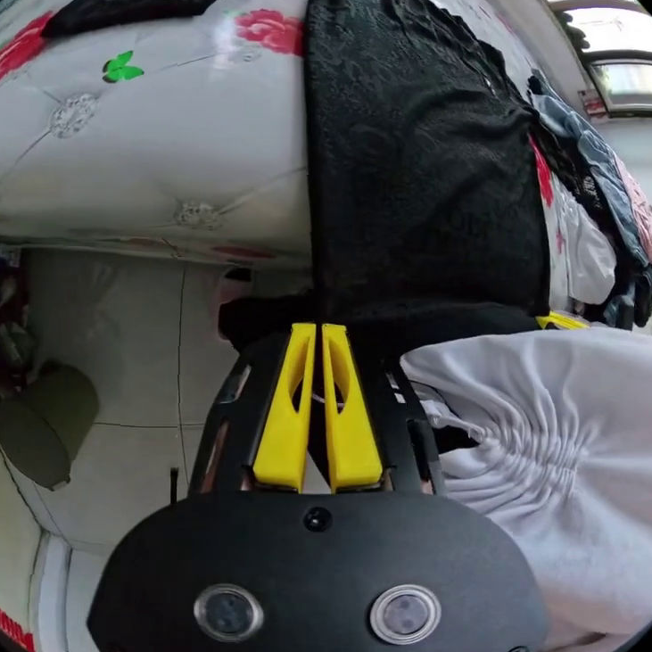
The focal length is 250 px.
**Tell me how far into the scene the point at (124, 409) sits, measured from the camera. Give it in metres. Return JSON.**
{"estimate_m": 0.57}

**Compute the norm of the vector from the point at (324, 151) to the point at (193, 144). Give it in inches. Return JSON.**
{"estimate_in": 4}

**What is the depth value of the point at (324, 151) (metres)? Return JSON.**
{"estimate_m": 0.16}

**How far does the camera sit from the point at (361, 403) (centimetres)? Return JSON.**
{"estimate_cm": 8}

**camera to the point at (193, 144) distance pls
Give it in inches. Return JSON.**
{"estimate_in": 5}

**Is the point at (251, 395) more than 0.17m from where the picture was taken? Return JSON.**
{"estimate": false}

